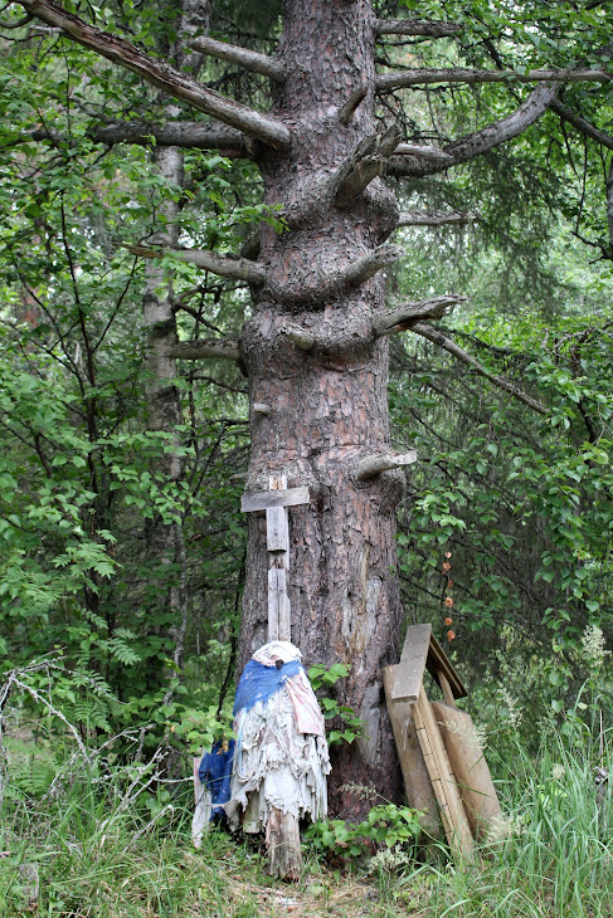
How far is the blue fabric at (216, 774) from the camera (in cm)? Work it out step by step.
Opposite edges: (219, 741), (212, 821)
Physical span ~ 37.7 cm
Span in pixels = sqrt((219 - 212)**2 + (821 - 741)**2) = 80 px
Focal length ~ 770 px
Distance = focal length * physical span / span in pixels = 770 * 37.7 / 80 = 362.9 cm
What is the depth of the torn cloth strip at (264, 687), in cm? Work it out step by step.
Opposite edges: (234, 715), (297, 660)
Physical span ~ 39.1 cm
Span in pixels = sqrt((297 - 234)**2 + (715 - 660)**2) = 84 px
Distance = focal length * physical span / span in pixels = 770 * 39.1 / 84 = 358.4 cm
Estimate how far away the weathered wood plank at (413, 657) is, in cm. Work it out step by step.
Opposite edges: (422, 624), (404, 701)
Physical span ~ 38.8 cm
Span in pixels = sqrt((422 - 404)**2 + (701 - 624)**2) = 79 px
Distance = focal length * physical span / span in pixels = 770 * 38.8 / 79 = 378.2 cm
